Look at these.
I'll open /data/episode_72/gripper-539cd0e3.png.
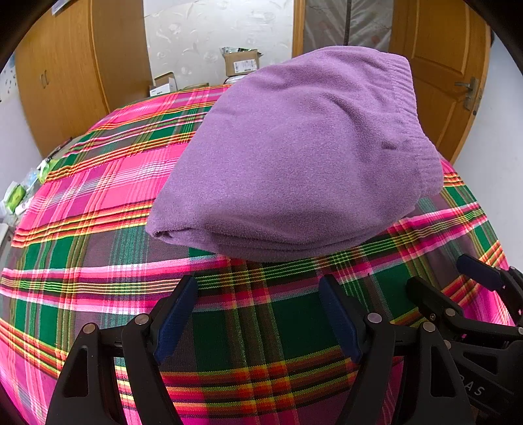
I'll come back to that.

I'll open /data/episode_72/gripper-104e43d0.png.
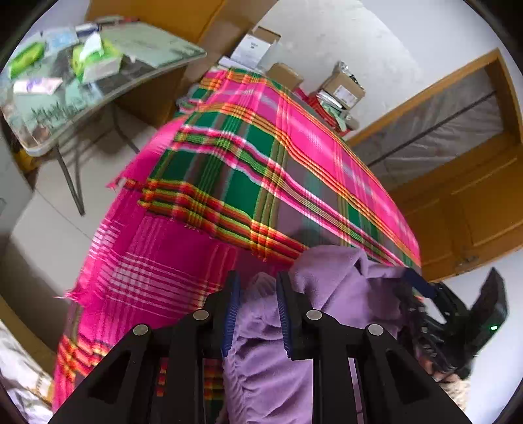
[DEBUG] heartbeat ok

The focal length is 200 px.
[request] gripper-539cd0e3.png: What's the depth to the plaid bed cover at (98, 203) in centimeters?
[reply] 16.8
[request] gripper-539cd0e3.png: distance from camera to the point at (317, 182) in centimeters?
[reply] 10.6
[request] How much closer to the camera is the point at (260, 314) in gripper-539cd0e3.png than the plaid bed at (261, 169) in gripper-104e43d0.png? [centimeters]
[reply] 9.4
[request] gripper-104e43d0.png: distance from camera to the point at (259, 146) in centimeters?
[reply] 21.3
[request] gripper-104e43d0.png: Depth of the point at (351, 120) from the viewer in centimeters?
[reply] 90.8
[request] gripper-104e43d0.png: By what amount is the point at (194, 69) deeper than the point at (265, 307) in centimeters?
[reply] 53.7
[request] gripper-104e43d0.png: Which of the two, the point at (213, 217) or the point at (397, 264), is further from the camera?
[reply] point at (397, 264)
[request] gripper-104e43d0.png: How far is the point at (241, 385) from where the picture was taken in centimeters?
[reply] 11.6
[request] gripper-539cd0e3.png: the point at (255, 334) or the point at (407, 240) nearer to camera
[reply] point at (255, 334)
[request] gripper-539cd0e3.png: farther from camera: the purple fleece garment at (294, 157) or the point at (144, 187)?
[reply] point at (144, 187)
